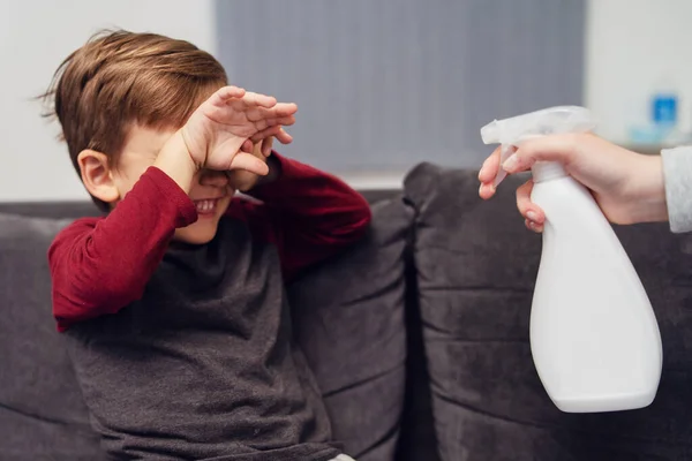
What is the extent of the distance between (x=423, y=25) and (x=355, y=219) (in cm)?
88

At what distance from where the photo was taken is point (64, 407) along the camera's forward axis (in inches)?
37.4

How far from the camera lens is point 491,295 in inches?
37.9

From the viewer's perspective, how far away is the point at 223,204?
2.95ft

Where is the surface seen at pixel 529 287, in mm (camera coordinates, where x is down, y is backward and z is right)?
(84, -943, 271)

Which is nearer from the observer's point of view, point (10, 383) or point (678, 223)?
point (678, 223)

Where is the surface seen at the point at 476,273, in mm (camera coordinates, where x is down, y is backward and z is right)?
(66, -981, 201)

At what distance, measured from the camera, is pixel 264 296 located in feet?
3.05

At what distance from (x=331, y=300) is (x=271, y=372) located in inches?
7.2

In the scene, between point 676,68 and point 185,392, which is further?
point 676,68

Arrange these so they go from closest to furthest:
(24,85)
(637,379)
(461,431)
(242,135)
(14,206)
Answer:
(637,379)
(242,135)
(461,431)
(14,206)
(24,85)

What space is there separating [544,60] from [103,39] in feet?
4.05

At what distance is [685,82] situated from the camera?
1.71 m

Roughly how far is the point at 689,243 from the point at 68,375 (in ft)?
2.98

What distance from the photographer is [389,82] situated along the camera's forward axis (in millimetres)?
1694

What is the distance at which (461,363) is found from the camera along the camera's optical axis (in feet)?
3.19

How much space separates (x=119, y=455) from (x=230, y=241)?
320 mm

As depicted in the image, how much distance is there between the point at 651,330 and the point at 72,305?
0.67 m

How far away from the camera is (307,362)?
1.01m

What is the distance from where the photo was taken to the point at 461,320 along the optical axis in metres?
0.98

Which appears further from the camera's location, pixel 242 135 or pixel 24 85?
pixel 24 85

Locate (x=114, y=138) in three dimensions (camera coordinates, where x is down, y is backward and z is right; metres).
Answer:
(-0.12, -0.85, -0.31)

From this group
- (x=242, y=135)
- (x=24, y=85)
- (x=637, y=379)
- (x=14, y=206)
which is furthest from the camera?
(x=24, y=85)
